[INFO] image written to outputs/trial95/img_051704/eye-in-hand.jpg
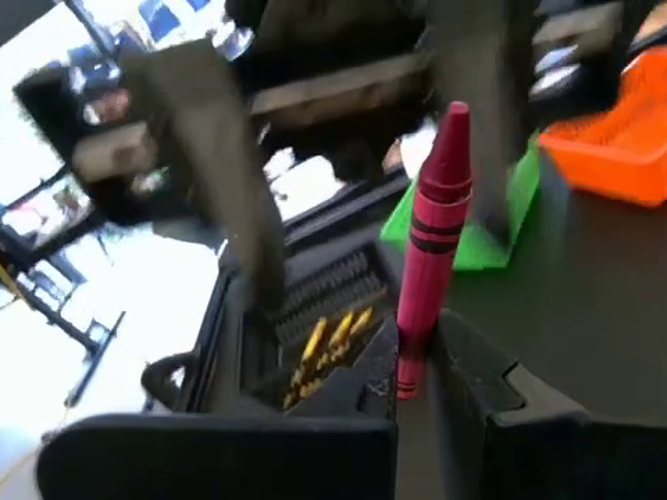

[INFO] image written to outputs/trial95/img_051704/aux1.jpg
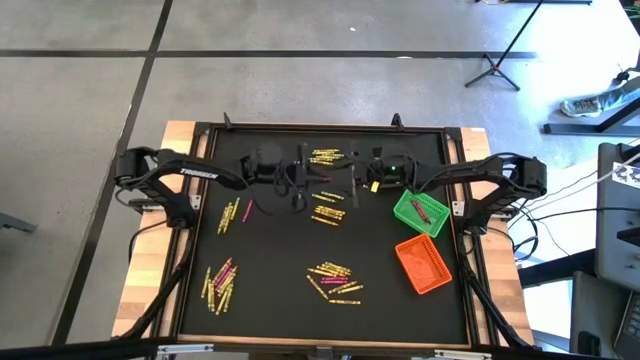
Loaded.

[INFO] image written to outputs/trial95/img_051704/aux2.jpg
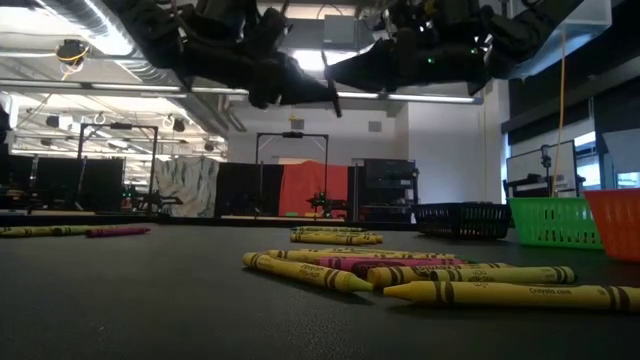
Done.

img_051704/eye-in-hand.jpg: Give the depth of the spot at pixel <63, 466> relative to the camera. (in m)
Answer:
0.038 m.
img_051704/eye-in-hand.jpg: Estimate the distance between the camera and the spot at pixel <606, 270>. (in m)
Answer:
Close to 0.322 m.
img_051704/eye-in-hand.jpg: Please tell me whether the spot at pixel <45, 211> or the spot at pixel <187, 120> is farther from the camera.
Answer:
That would be the spot at pixel <45, 211>.
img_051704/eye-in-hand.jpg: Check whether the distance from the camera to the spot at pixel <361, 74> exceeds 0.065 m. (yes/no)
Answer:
Yes
